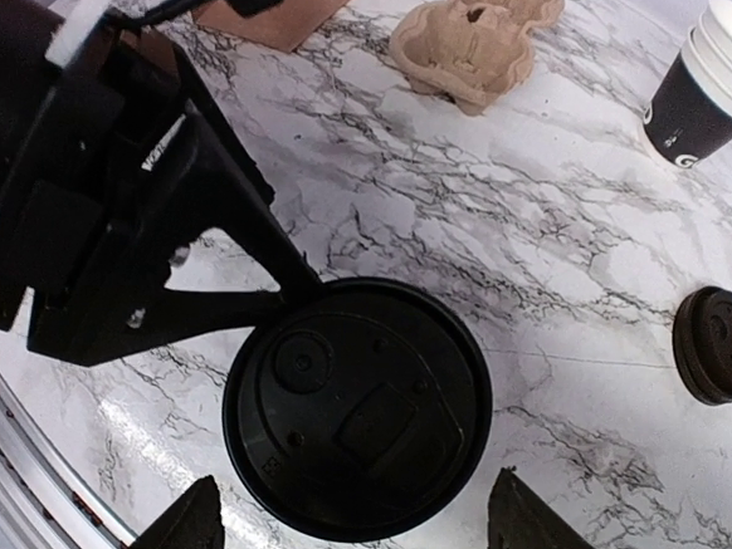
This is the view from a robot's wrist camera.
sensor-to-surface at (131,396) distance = 235 mm
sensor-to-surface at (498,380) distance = 248 mm
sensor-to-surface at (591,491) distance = 224 mm
